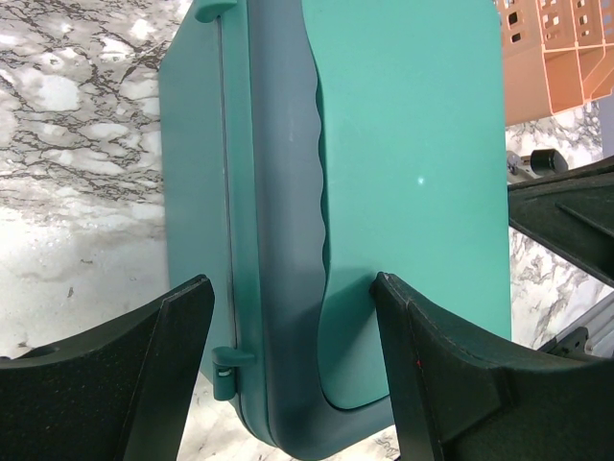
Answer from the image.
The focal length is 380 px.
Q1. Is there a hinge in this image? (Y/N)
A1. Y.

